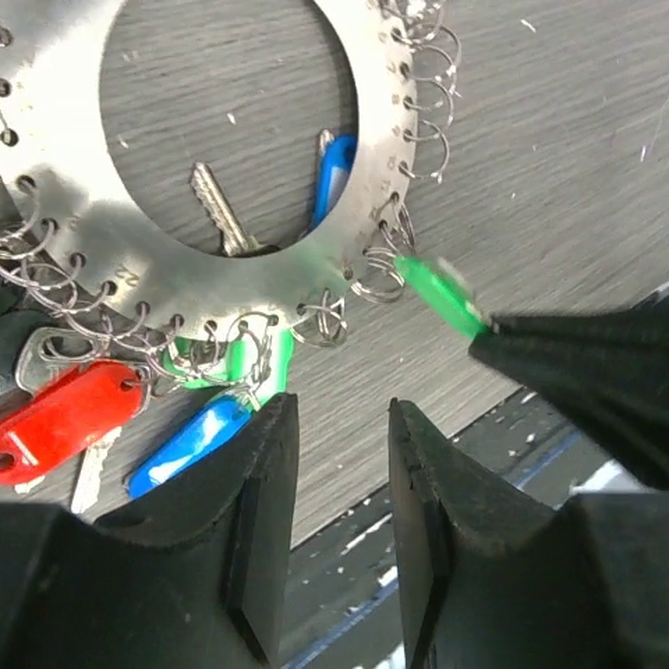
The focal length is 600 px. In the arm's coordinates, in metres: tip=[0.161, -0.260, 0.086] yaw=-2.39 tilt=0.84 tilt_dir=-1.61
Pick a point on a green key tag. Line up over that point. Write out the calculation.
Green key tag: pixel (435, 279)
Going straight down, the gripper lands at: (219, 344)
Error right in the image ≈ 0.054 m
Error up in the image ≈ 0.022 m
Image right, in the arm's axes = (cos(yaw), sin(yaw)) = (cos(-2.39), sin(-2.39)) = (-0.731, -0.683)
Image up, in the arm's axes = (-sin(yaw), cos(yaw)) = (0.683, -0.731)
Move = error right * image right + error up * image up = 0.054 * (-0.731, -0.683) + 0.022 * (0.683, -0.731) = (-0.024, -0.053) m
New position = tip + move = (0.161, -0.260) + (-0.024, -0.053) = (0.137, -0.313) m
Length of the move = sqrt((-0.024)^2 + (-0.053)^2) = 0.058 m
Lined up before the move (within 0.02 m)? 0.058 >= 0.02, so no
